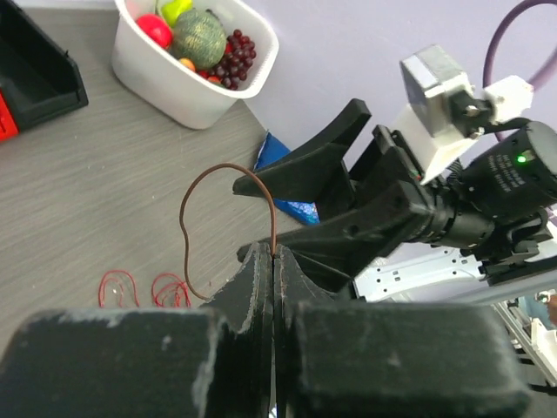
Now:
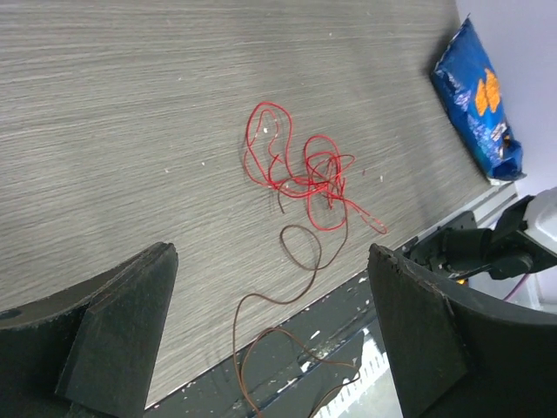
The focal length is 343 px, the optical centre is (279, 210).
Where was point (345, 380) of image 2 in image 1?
out of view
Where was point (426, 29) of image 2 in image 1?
[238, 152]
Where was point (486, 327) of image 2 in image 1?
on the gripper
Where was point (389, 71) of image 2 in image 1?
[212, 199]
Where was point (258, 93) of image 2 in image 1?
[102, 267]
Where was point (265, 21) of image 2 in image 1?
[94, 214]
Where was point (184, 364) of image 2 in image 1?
out of view
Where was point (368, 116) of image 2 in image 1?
[202, 240]
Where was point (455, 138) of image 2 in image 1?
[288, 220]
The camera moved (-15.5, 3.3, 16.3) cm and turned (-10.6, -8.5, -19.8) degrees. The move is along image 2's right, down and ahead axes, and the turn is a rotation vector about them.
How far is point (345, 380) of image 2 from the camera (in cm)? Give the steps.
Same point in image 1: out of view, so can't triangulate
Depth ≈ 38.0 cm
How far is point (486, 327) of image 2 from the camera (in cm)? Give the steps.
Same point in image 1: it moves with the camera, so can't triangulate
Depth ≈ 6.6 cm
